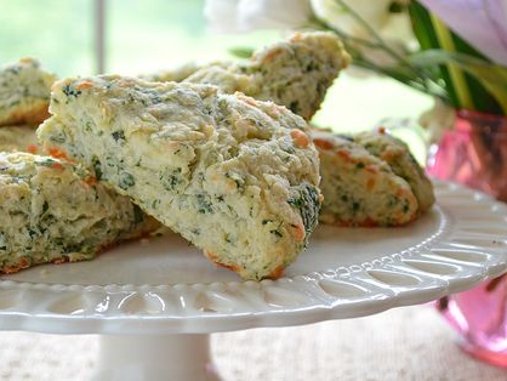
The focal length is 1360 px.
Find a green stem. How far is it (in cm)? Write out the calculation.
Position in the image: (451, 68)
Edges: (433, 15), (468, 108)
Apparent span = √((468 − 433)² + (108 − 15)²) = 99 px
Real span ≈ 4.8 cm
Distance from the camera = focal length × real span / apparent span = 1360 × 4.8 / 99 = 65.9 cm
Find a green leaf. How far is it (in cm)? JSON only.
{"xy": [485, 75], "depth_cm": 63.6}
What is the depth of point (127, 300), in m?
0.477
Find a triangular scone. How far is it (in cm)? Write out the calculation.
Position in the image: (195, 163)
Edges: (52, 92), (314, 221)
Apparent span = √((314 − 52)² + (221 − 92)²) = 292 px
Real span ≈ 10.8 cm
Distance from the camera = focal length × real span / apparent span = 1360 × 10.8 / 292 = 50.3 cm
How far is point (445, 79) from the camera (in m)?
0.664
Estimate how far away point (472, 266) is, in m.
0.517
